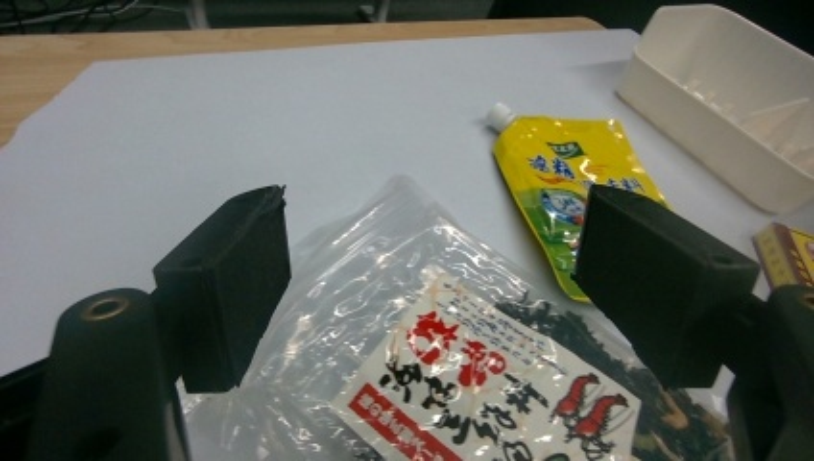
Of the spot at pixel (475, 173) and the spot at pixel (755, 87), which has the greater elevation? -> the spot at pixel (755, 87)
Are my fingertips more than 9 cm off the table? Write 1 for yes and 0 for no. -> 1
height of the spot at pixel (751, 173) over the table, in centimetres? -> 2.7 cm
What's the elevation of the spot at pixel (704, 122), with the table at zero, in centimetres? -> 3.8 cm
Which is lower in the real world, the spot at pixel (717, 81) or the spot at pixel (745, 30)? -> the spot at pixel (717, 81)
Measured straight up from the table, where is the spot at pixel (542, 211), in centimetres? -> 1.6 cm
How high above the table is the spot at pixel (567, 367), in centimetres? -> 2.2 cm
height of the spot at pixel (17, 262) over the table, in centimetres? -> 0.0 cm
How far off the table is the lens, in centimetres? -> 20.4 cm
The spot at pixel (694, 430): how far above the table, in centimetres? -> 1.8 cm
